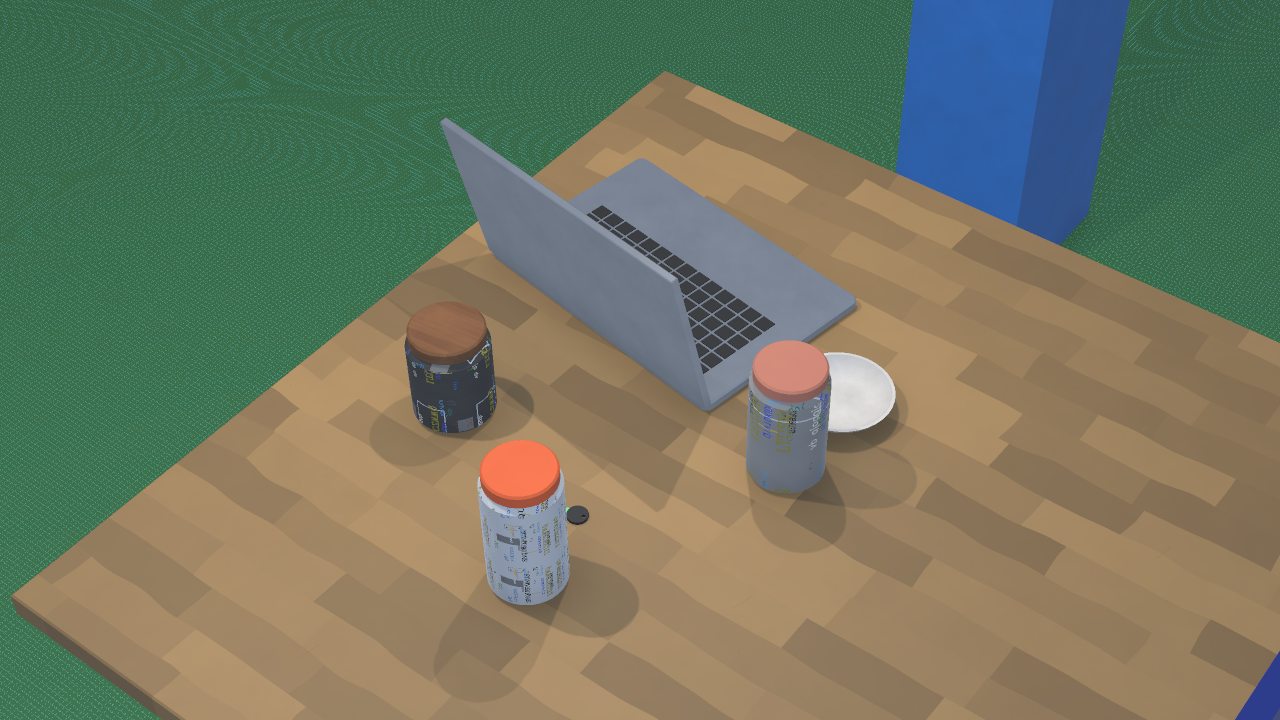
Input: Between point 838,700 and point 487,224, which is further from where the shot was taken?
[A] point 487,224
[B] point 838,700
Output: [A] point 487,224
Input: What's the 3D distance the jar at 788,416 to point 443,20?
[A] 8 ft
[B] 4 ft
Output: [A] 8 ft
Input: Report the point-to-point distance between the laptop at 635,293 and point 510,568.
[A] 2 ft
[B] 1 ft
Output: [B] 1 ft
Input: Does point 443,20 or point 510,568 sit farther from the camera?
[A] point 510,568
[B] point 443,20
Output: [B] point 443,20
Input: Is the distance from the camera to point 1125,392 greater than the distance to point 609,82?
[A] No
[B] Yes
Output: [A] No
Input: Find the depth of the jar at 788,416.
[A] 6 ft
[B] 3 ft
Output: [A] 6 ft
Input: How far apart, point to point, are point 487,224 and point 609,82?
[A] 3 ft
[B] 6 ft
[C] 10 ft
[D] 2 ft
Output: [B] 6 ft
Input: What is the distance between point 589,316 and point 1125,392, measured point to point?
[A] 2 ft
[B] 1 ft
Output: [A] 2 ft
